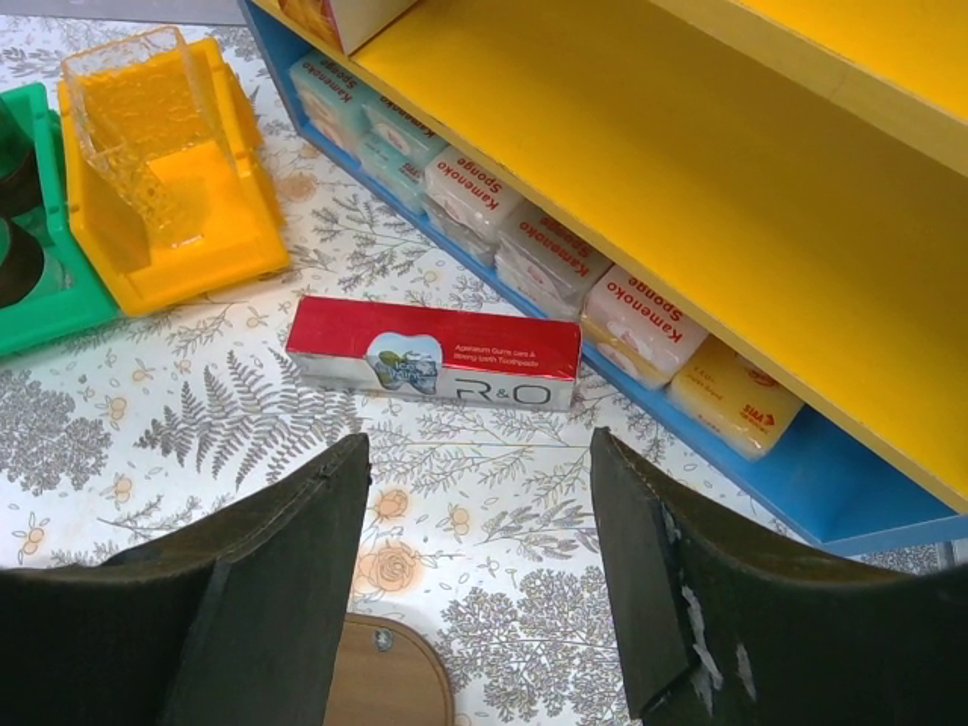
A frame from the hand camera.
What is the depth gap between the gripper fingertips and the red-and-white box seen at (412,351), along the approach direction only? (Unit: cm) The red-and-white box seen at (412,351) lies ahead of the gripper tips, along the gripper axis, by 16.6 cm.
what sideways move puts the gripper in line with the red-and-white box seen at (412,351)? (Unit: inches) With respect to the gripper tips, the lateral displacement of the red-and-white box seen at (412,351) is 1.8 in left.
